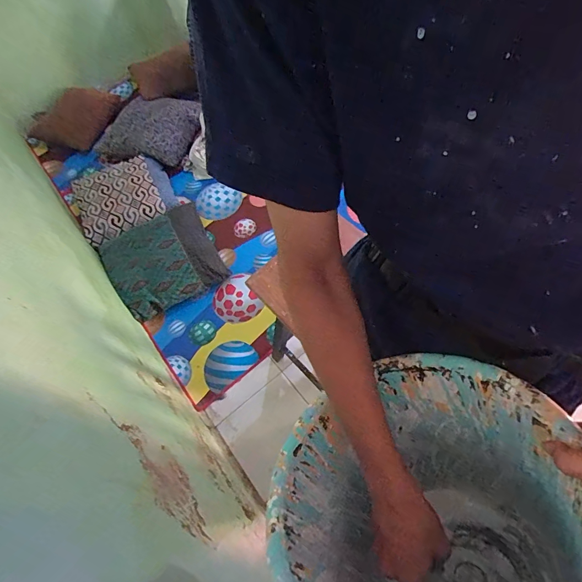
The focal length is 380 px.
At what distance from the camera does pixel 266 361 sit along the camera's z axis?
1370 millimetres

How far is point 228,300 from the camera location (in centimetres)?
149.3

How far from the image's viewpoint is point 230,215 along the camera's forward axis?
1.674m

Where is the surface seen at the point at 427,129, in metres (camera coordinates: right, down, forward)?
(0.085, -0.100, 0.232)

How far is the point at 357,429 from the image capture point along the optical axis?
0.383m

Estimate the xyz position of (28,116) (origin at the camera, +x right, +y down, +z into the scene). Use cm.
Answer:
(-124.6, -82.9, 178.3)

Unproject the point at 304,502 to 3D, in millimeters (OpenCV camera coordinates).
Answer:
(15, 229, 406)

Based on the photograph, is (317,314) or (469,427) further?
(469,427)

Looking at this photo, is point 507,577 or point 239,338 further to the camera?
point 239,338

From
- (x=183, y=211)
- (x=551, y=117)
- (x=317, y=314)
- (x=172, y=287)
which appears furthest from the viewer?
(x=183, y=211)

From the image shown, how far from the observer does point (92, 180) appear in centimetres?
172.9

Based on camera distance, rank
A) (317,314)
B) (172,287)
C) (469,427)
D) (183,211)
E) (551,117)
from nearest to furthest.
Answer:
(551,117), (317,314), (469,427), (172,287), (183,211)

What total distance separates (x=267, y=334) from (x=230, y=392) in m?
0.247

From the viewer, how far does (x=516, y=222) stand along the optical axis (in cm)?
23.8

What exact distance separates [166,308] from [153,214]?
46.3 centimetres

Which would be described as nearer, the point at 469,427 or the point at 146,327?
the point at 469,427

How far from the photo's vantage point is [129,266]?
1473mm

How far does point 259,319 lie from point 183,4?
1.936 m

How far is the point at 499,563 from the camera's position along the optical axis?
501mm

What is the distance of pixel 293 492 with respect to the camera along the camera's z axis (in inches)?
15.35

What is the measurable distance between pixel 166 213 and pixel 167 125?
498 mm

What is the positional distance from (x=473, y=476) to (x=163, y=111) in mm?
1953

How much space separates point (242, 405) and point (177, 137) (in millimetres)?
1321
